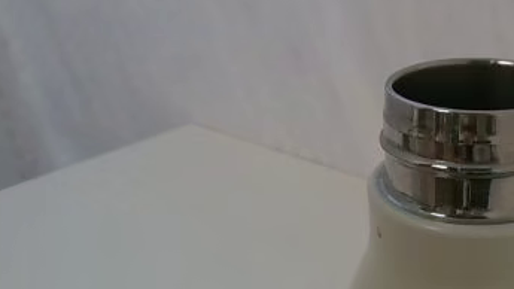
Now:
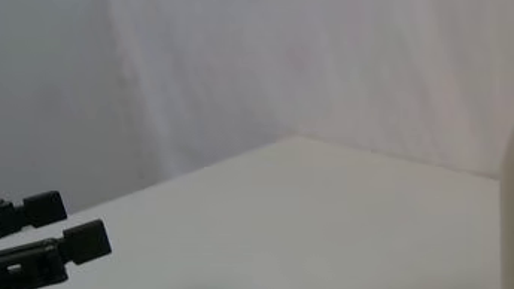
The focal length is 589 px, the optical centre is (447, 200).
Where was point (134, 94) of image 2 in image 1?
[3, 63]
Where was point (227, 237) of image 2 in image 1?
[76, 269]
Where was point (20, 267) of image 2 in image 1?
out of view
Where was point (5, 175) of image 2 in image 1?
out of view
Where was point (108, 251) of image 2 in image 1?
out of view
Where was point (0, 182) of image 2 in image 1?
out of view
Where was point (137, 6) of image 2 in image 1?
out of view
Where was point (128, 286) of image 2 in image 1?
out of view
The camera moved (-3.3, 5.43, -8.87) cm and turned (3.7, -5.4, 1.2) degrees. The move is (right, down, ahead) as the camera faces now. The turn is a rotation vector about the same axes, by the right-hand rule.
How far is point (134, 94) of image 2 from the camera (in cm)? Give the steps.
In image 1: (3, 63)
Lens distortion: too large to triangulate
Estimated depth ≈ 104.7 cm
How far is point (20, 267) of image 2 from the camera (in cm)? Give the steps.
In image 1: out of view, so can't triangulate
Estimated depth ≈ 27.7 cm
